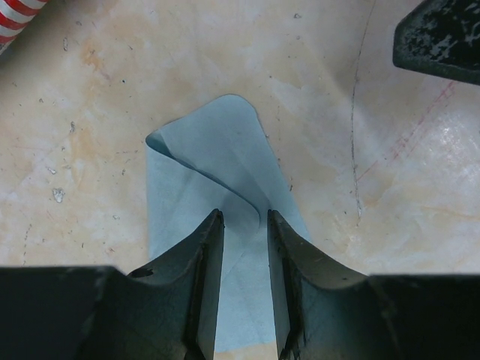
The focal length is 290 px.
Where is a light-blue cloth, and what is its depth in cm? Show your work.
Pixel: (211, 159)
Edge pixels: (174, 121), (272, 341)
Size in pixels = sqrt((272 - 174)^2 + (341 - 121)^2) = 241 px
Physical size: about 13.7 cm
Depth = focal length * physical size / size in pixels = 290 * 13.7 / 241 = 16.5 cm
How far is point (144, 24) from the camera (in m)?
0.141
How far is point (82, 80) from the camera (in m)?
0.154
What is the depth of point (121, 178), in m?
0.164
